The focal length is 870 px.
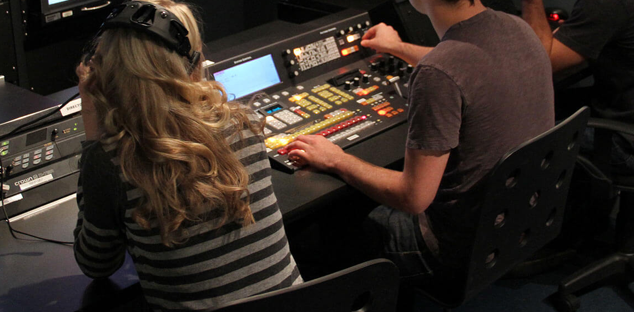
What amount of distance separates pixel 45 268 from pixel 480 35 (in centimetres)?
106

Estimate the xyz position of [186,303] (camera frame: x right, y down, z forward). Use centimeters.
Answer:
(-23, 26, 155)

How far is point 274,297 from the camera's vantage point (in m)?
1.34

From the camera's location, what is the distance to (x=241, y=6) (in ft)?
17.0

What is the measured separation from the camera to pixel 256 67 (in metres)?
2.48

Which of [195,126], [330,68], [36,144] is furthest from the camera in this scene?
[330,68]

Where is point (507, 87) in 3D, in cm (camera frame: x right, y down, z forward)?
(42, -15, 191)

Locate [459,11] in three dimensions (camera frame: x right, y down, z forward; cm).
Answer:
(33, -33, 199)

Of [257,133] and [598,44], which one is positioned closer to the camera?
[257,133]

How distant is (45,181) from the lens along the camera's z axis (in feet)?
6.69

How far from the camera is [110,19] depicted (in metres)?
1.53

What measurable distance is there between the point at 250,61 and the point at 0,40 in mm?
1618

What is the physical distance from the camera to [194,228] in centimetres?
150

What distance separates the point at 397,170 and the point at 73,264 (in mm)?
913

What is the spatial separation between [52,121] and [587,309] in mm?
1862

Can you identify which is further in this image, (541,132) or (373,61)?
(373,61)

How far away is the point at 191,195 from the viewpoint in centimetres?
147

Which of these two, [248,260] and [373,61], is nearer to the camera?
[248,260]

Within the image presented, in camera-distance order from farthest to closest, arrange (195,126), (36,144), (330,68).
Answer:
(330,68) → (36,144) → (195,126)

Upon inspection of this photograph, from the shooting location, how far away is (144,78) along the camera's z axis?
148cm

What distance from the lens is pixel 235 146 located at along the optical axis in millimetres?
1578

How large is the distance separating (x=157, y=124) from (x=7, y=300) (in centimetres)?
51

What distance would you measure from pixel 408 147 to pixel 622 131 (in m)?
1.04
